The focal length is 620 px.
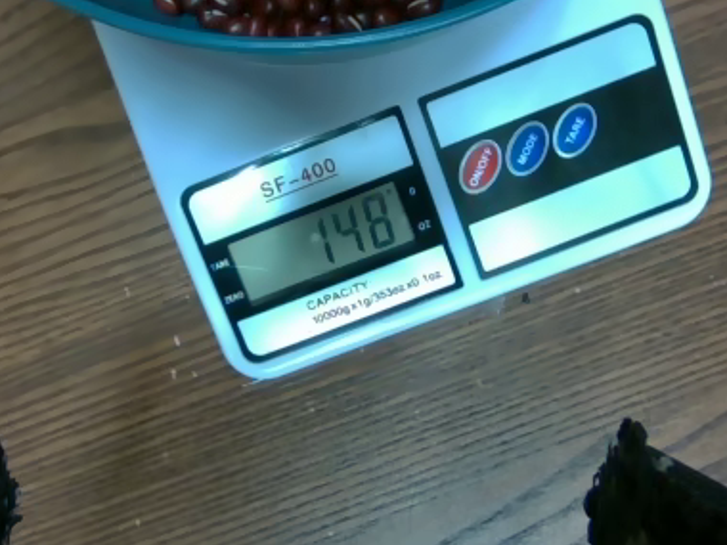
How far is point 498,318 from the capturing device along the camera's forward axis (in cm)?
20.3

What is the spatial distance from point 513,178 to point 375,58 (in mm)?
52

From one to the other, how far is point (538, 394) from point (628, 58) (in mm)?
105

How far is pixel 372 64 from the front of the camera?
0.17 meters

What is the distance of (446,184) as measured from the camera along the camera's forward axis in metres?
0.18

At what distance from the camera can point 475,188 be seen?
0.18 m

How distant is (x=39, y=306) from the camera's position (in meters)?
0.20

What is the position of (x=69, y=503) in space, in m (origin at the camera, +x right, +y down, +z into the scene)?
(-0.097, 0.077, 0.201)

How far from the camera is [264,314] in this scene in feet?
0.60

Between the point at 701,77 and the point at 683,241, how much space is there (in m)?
0.05

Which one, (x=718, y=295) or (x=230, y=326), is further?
(x=718, y=295)

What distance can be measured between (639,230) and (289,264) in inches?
4.07

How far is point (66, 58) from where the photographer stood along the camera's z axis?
0.19 meters

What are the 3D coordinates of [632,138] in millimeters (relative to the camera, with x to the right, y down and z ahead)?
(77, -39, 183)

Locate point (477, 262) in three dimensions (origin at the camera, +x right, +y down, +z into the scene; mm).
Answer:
(33, -3, 186)

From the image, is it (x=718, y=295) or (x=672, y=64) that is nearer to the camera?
(x=672, y=64)

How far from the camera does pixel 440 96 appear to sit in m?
0.18

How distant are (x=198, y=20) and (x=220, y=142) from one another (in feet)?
0.12

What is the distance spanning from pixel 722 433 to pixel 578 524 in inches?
2.13

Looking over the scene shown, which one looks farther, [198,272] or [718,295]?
[718,295]

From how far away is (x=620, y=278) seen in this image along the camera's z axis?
0.20 m
